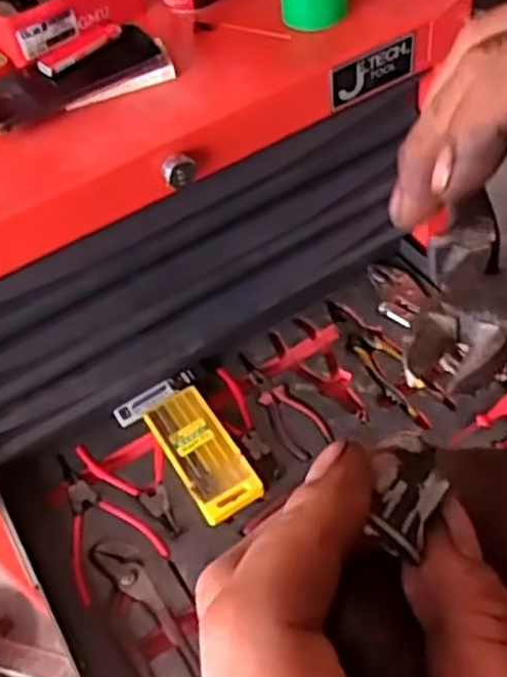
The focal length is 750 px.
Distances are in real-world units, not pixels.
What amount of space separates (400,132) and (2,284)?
0.434 m

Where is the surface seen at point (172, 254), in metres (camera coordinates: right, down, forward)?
(-0.080, -0.083, 0.744)

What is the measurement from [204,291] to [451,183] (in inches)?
24.27

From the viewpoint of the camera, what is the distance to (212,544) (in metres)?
0.773

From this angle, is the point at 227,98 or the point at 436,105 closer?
the point at 436,105

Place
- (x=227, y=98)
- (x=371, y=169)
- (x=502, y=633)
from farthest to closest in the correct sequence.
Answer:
(x=371, y=169)
(x=227, y=98)
(x=502, y=633)

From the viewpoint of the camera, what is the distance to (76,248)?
2.177ft

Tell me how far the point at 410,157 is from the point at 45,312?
534mm

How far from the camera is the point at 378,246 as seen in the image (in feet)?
2.978

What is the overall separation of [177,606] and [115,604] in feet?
0.201

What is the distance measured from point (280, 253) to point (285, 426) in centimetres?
19.3

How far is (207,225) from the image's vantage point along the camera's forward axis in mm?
741

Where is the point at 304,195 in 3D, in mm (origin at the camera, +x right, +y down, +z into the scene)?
(54, -151, 792)

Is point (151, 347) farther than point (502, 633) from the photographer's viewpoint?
Yes

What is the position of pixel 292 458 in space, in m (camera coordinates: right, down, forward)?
(0.043, 0.130, 0.825)

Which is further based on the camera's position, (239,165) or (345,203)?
(345,203)

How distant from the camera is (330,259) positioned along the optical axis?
88.1cm

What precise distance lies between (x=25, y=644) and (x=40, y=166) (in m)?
0.962

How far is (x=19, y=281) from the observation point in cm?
65.4

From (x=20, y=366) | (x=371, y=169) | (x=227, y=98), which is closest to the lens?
(x=227, y=98)

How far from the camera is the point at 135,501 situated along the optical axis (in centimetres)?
81.2

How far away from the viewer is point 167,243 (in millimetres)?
725

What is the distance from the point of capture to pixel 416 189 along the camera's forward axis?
227 mm
